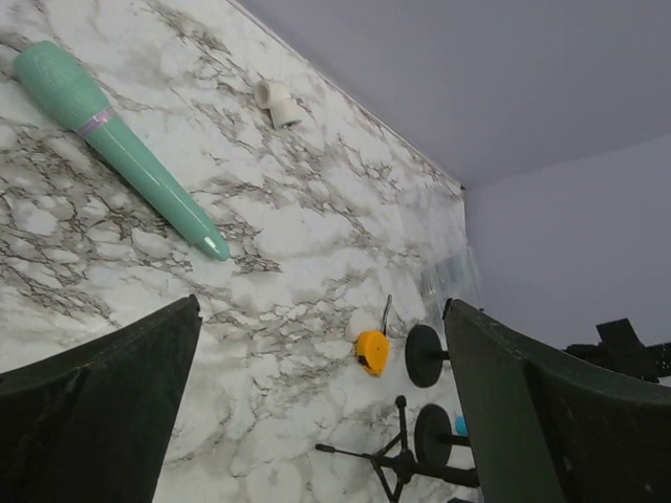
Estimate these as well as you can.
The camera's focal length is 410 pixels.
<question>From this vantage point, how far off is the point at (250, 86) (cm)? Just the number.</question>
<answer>52.5</answer>
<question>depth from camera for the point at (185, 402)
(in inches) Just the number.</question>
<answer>15.5</answer>
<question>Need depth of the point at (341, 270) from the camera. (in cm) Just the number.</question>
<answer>60.3</answer>
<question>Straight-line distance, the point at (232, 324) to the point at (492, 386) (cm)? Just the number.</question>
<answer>38.0</answer>
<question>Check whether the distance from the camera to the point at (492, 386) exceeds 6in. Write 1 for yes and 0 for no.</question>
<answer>0</answer>
